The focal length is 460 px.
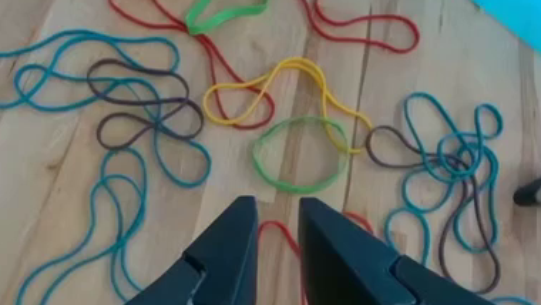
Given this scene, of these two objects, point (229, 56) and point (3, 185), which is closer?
point (3, 185)

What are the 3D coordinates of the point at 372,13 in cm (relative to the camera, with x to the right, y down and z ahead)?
(7.6, -10.4, 34.9)

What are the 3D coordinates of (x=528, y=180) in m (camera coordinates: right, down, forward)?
(0.176, 0.019, 0.325)

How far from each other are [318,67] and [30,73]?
0.629 feet

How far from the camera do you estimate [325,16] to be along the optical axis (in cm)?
34.0

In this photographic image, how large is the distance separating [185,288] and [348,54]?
0.292 metres

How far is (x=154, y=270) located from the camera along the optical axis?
26.4cm

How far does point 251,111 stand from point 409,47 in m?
0.130

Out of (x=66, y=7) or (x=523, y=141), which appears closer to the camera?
(x=66, y=7)

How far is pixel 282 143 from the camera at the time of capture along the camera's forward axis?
0.303m

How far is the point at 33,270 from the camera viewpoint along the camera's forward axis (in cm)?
25.2

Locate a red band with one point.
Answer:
[281, 244]

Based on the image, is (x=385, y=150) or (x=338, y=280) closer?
(x=338, y=280)

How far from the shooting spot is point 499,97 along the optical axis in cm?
34.3

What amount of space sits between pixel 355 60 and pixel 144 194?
0.173m

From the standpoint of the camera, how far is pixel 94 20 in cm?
30.9

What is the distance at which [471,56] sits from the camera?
1.152ft

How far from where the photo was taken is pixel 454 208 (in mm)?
309
